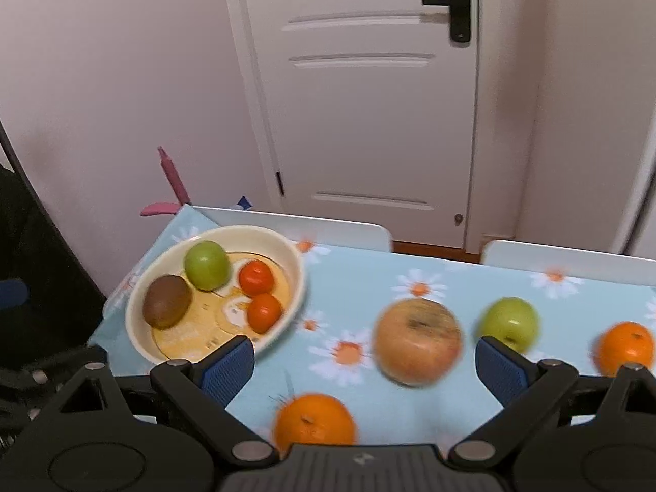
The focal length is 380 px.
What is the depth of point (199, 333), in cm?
35.9
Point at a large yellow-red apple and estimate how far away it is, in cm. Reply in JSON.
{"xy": [418, 343], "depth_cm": 27.2}
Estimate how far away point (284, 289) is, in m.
0.394
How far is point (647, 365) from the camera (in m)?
0.253
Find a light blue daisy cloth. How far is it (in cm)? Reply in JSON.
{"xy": [586, 294], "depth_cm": 35.7}
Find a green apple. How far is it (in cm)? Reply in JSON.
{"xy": [508, 322], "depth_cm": 29.3}
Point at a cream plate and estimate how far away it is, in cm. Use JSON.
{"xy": [292, 249], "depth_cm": 40.0}
